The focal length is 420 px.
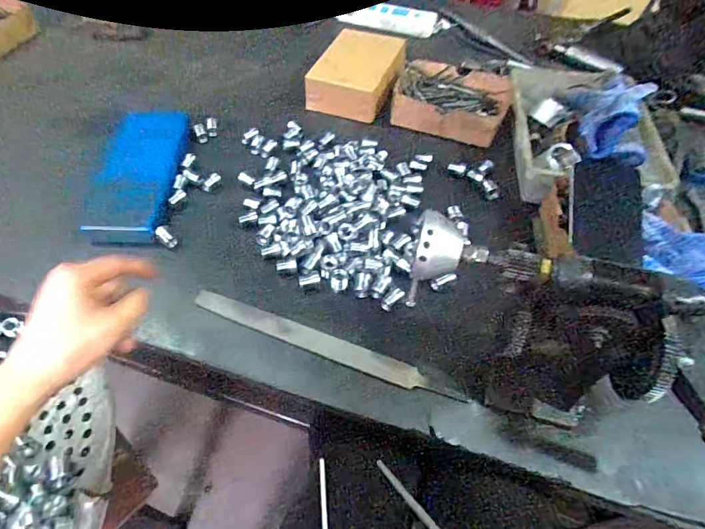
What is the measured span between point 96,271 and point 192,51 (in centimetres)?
63.0

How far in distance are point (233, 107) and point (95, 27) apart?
1.226 ft

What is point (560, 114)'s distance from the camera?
2.102 feet

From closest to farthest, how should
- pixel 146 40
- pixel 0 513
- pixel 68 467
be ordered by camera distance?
pixel 0 513, pixel 68 467, pixel 146 40

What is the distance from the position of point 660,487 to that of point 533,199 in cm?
34.0

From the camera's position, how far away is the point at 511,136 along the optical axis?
0.675m

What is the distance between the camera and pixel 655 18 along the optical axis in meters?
0.928

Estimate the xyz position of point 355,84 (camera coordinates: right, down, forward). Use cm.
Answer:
(0.1, -28.5, 67.3)

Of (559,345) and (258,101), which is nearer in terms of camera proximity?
(559,345)

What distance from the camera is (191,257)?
0.504 m

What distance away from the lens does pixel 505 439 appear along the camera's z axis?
418mm

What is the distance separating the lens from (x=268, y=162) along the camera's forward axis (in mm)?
605

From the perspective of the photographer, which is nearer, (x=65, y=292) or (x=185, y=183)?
(x=65, y=292)

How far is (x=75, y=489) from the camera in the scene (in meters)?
0.373

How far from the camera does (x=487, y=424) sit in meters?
0.422

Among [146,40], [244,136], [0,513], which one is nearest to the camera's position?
[0,513]

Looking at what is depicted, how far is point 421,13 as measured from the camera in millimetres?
873

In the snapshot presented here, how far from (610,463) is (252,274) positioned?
1.300 feet

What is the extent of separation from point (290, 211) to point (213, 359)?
20.4 centimetres

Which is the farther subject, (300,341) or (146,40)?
(146,40)

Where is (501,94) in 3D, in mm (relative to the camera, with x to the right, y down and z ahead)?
(237, -276, 716)

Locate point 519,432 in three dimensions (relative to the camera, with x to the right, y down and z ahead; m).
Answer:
(0.156, 0.159, 0.421)

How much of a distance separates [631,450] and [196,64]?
82.1 centimetres
